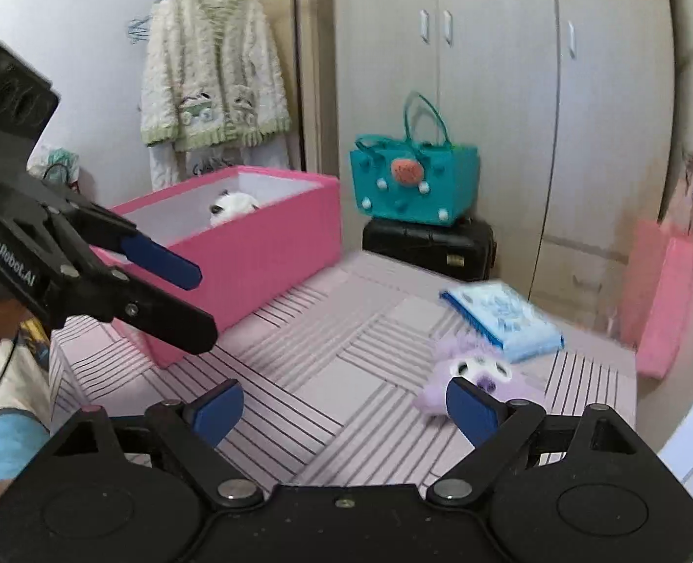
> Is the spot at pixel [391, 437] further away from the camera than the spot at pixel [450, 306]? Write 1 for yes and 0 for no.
0
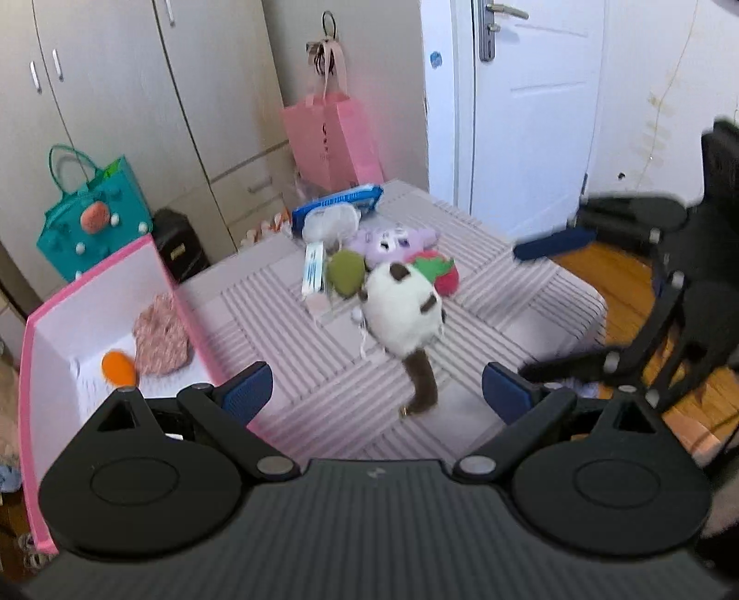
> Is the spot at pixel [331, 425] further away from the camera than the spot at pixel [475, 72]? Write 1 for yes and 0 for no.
0
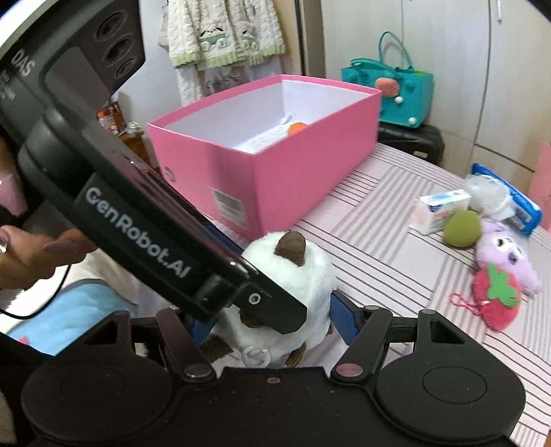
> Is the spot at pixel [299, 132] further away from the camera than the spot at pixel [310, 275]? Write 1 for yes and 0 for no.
1
